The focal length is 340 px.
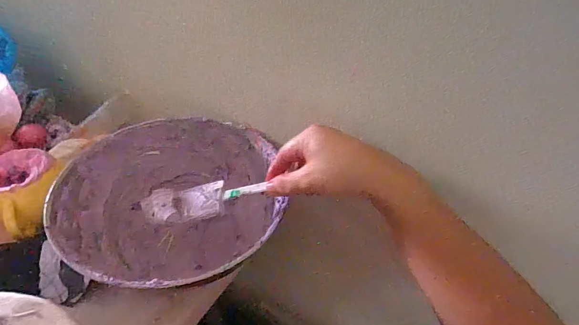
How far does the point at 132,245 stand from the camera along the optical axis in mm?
397

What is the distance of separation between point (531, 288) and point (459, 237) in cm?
6.7

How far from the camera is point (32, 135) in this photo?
51.7 cm

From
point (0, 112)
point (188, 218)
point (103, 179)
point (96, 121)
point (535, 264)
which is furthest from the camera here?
point (96, 121)

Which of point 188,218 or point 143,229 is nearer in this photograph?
point 188,218

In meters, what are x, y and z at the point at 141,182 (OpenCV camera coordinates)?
(-0.195, 0.026, 0.448)

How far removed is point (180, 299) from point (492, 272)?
311mm

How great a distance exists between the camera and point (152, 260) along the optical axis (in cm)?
38.9

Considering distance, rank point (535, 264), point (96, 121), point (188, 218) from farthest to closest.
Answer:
point (96, 121)
point (188, 218)
point (535, 264)

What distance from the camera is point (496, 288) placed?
1.005ft

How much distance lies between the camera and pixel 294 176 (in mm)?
311

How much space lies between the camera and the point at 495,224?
1.018ft

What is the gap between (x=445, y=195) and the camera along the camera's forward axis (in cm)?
37.5

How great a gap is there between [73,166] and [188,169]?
0.452 ft

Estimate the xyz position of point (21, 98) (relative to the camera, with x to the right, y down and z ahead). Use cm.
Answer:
(-44.5, -10.7, 56.6)

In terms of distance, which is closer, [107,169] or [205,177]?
[107,169]

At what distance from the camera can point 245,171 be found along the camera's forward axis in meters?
0.46

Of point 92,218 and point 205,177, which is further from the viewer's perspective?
point 205,177

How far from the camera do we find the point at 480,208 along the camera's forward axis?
0.32 metres

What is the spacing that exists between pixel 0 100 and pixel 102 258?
0.891 ft

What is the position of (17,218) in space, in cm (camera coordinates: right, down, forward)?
(-29.8, 6.1, 37.4)

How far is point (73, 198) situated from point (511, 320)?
0.45 m

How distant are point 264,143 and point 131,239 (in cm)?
19.7
